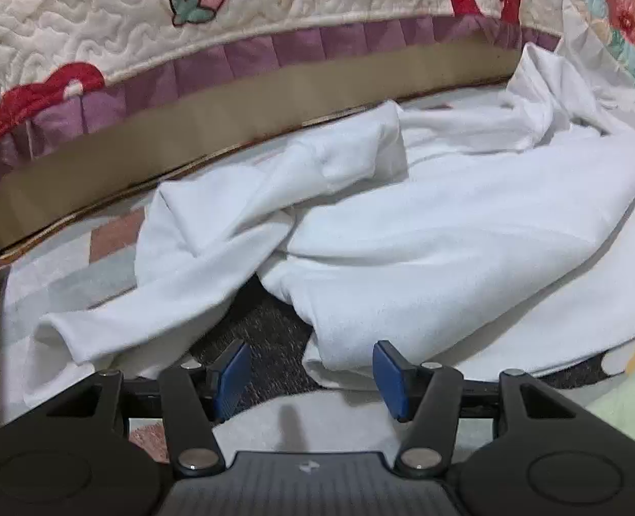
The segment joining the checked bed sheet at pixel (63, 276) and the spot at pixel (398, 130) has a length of 0.352 meters.
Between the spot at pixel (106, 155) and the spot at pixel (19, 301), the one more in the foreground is the spot at pixel (19, 301).
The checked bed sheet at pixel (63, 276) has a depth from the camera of 0.321 meters.
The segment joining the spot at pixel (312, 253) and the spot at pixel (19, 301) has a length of 0.315 meters.
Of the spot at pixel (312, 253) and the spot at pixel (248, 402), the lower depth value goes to the spot at pixel (248, 402).
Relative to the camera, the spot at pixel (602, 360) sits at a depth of 0.179 meters.
